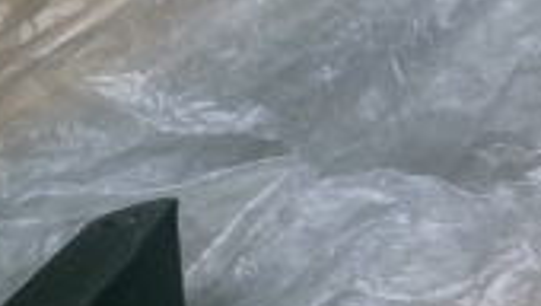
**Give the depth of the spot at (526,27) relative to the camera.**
~127 mm

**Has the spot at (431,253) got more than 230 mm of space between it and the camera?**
nope

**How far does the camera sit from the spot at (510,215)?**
~107 mm

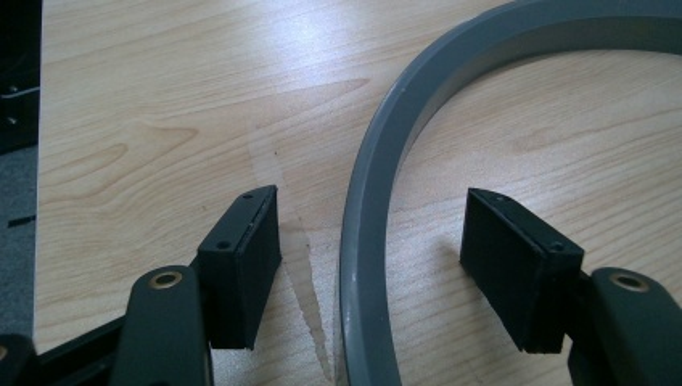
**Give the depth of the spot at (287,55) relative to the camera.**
~155 mm

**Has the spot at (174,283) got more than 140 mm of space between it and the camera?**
nope

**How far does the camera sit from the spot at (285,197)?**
~119 mm

